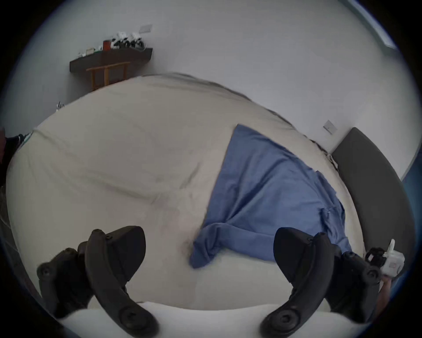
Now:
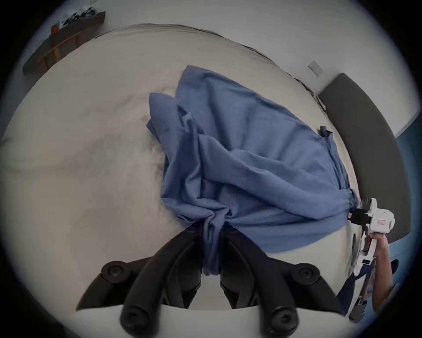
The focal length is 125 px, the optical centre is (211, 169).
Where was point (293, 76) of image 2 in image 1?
[310, 138]
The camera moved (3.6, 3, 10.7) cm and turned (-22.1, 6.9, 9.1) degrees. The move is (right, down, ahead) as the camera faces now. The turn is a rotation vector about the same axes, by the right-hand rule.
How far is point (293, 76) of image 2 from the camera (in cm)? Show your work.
Same point in image 1: (310, 138)
Lens distortion: too large to triangulate
Depth by eye ≈ 79.7 cm
